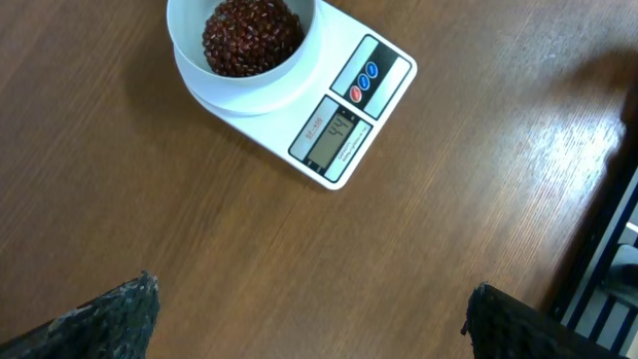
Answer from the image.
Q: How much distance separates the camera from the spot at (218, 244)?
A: 13.0 inches
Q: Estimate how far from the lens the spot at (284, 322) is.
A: 12.5 inches
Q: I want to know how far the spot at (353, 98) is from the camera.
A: 12.7 inches
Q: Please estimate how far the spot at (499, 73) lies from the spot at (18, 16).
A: 20.6 inches
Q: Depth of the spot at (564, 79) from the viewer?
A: 13.3 inches
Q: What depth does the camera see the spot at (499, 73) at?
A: 13.4 inches
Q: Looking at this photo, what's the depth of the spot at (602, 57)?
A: 13.4 inches
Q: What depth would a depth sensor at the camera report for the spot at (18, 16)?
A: 14.5 inches
